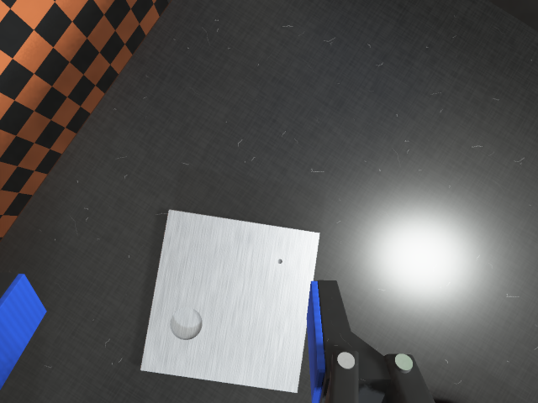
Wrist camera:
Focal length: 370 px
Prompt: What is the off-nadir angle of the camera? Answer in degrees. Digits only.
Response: 5

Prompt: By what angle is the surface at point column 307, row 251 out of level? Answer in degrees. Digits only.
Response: 0

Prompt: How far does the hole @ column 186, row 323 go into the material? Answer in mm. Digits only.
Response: 5

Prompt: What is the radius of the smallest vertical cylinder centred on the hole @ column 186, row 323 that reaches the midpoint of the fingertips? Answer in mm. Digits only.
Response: 74

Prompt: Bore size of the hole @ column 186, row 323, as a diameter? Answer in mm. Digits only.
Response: 30

